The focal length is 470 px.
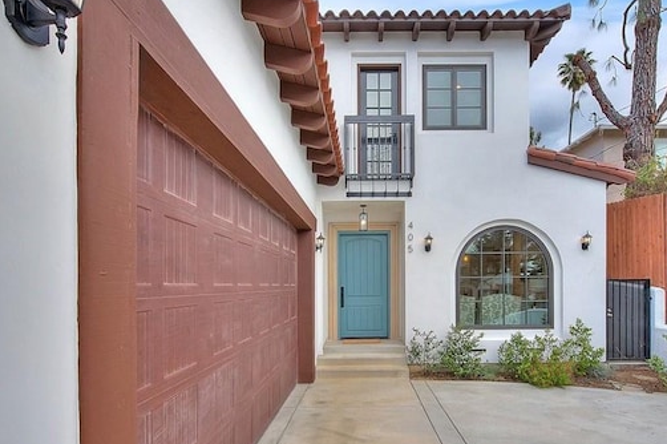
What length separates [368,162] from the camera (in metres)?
8.49

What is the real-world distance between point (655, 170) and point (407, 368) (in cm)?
762

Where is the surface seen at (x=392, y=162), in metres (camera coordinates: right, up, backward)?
(1.07, 1.07, -8.48)

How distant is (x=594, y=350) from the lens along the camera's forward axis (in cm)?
783

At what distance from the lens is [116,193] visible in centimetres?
161

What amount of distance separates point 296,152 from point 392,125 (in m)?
2.99

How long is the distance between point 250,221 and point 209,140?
5.14 ft

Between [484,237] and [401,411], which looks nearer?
[401,411]

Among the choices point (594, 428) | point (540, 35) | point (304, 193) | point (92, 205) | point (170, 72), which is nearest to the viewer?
point (92, 205)

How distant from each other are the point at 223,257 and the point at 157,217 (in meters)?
1.10

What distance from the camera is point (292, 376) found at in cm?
679

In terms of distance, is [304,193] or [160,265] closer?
[160,265]

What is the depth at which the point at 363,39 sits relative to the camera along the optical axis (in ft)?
28.3

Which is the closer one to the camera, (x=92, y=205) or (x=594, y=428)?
(x=92, y=205)

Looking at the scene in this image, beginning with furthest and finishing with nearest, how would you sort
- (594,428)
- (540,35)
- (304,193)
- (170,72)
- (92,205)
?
1. (540,35)
2. (304,193)
3. (594,428)
4. (170,72)
5. (92,205)

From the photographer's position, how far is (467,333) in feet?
25.9

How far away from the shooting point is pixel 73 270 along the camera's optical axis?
55.6 inches

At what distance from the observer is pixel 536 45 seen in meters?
8.69

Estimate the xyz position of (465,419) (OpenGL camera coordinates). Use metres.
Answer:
(1.56, -2.33, -5.43)

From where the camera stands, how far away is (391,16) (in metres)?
8.20

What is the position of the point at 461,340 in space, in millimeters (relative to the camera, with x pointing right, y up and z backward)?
(2176, -2020, -7839)

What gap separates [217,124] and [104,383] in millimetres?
1608

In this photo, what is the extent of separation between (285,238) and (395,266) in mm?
3810
